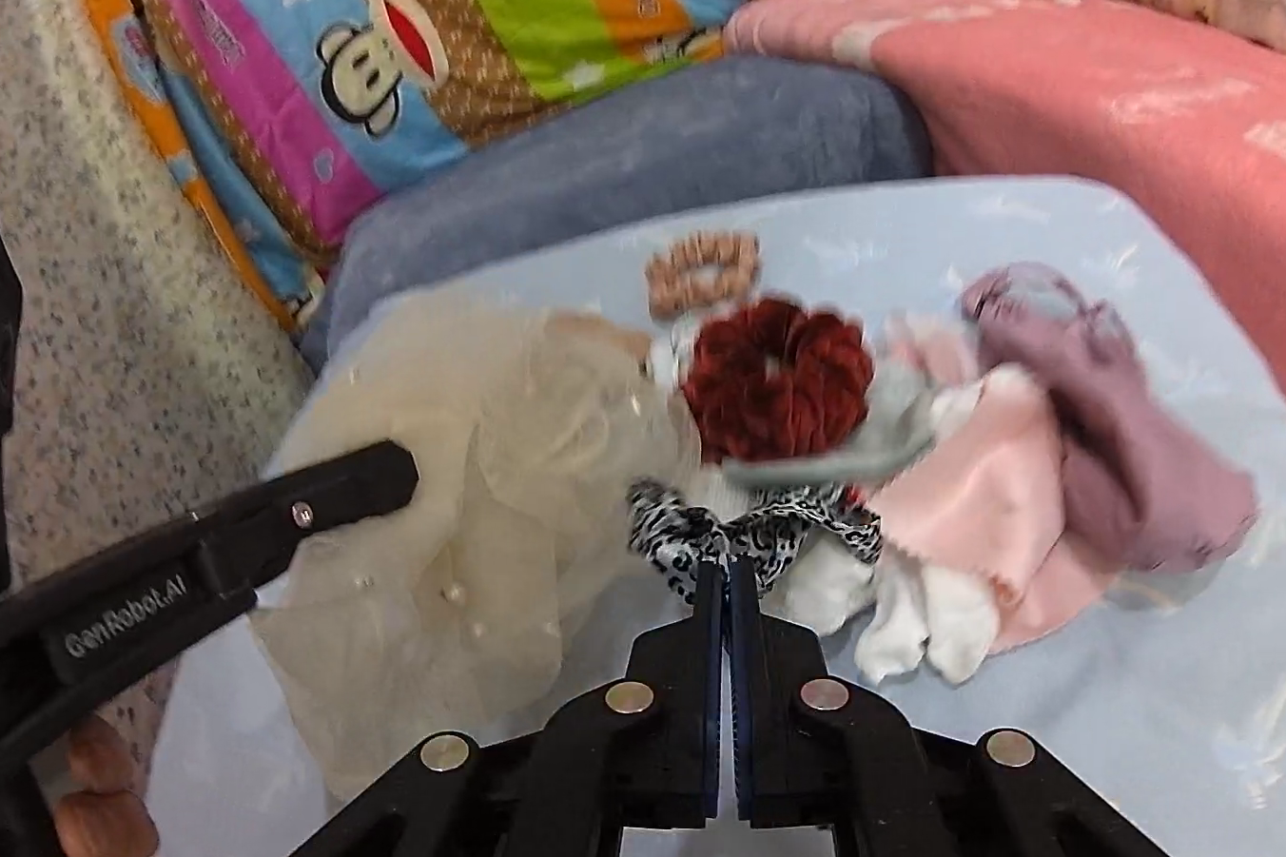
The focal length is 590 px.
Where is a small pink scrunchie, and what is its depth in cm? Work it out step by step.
Location: (703, 267)
Edge pixels: (646, 283), (760, 267)
Apparent size = sqrt((760 - 646)**2 + (283 - 267)**2) = 115 px
Physical size ~ 6.7 cm
Distance from the camera = focal length * physical size / apparent size = 590 * 6.7 / 115 = 34.4 cm
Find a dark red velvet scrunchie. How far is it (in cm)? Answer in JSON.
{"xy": [772, 391], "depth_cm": 19.4}
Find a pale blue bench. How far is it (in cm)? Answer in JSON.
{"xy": [1200, 705], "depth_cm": 13.2}
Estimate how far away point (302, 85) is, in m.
0.533
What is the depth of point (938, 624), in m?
0.161
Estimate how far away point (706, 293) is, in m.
0.317
